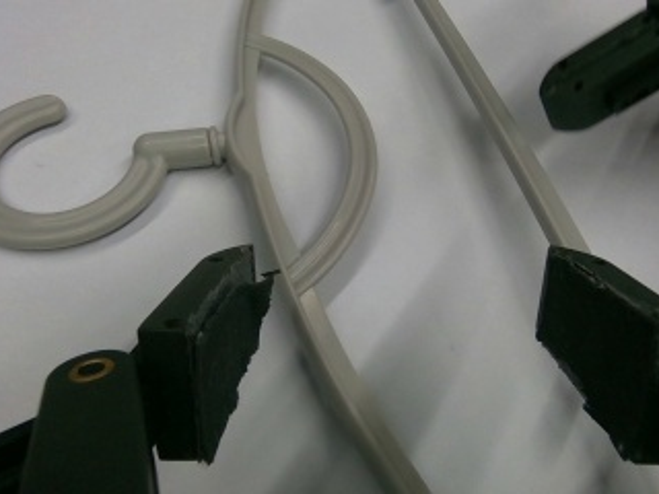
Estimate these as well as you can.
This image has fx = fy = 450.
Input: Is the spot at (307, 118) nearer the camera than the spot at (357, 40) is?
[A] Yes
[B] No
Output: [A]
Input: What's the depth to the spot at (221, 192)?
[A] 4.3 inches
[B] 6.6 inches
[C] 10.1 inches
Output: [B]
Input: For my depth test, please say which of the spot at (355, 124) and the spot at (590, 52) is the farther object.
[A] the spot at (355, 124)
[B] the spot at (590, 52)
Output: [A]
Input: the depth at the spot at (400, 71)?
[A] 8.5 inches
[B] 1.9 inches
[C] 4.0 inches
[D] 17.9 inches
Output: [A]
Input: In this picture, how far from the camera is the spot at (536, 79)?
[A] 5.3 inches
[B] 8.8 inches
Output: [B]
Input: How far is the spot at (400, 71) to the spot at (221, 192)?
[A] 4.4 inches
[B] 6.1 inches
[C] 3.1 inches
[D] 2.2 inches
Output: [A]
